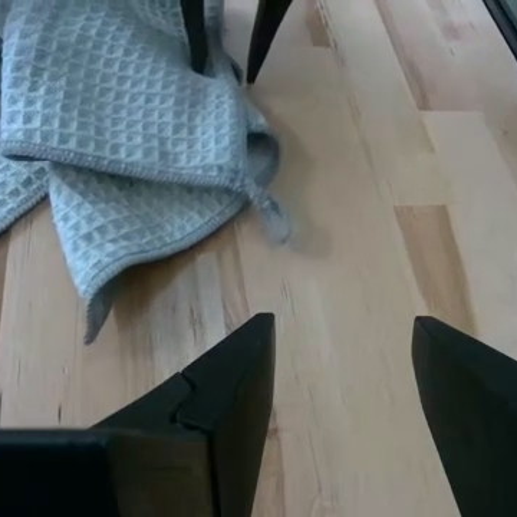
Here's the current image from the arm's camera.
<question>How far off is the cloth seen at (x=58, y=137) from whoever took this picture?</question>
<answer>0.200 metres</answer>
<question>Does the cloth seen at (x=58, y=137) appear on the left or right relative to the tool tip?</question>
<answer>Left</answer>
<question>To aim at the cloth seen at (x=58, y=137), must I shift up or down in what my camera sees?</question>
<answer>Up</answer>
